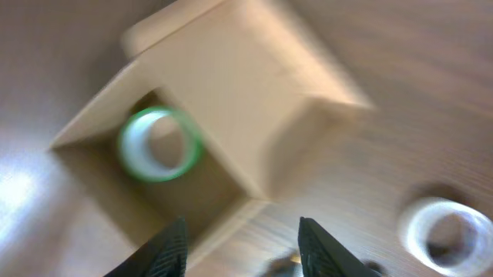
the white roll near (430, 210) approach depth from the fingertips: 17.5 cm
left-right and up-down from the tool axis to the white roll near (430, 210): 23.2 cm right, 14.1 cm down
